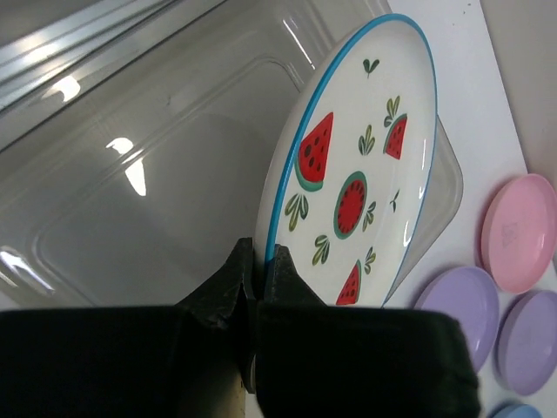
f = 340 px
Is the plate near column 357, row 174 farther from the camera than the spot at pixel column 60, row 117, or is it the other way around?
The spot at pixel column 60, row 117
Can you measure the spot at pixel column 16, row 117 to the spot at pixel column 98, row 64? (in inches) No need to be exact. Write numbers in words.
Three inches
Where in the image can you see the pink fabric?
Not in view
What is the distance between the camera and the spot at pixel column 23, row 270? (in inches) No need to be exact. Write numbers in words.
Eleven inches
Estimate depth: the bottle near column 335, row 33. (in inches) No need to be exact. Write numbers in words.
No bottle in this image
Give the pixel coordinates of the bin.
column 131, row 200
